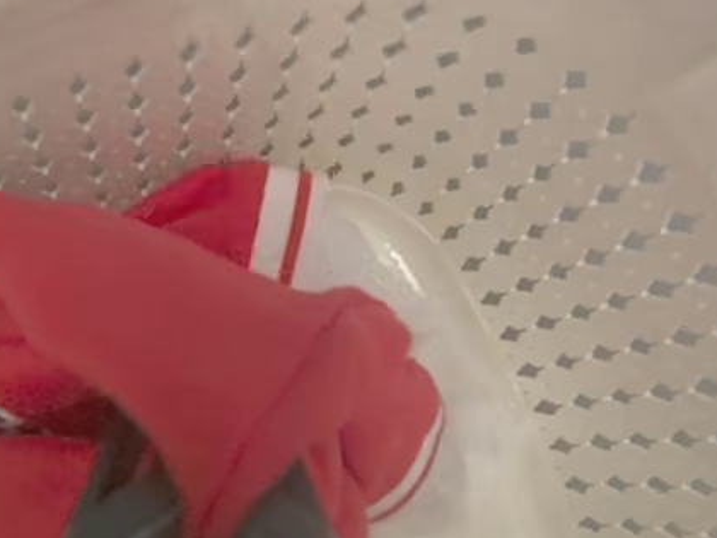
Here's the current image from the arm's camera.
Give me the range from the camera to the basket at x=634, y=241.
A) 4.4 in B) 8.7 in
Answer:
B) 8.7 in
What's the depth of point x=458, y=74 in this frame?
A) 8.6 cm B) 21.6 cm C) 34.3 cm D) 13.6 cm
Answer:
B) 21.6 cm
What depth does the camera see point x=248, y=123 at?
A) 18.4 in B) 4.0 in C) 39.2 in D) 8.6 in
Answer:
D) 8.6 in
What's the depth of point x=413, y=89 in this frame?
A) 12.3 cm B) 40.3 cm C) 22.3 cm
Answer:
C) 22.3 cm
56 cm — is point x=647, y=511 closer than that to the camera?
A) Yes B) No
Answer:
A) Yes
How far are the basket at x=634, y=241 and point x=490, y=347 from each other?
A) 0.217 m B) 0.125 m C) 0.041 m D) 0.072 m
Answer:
D) 0.072 m
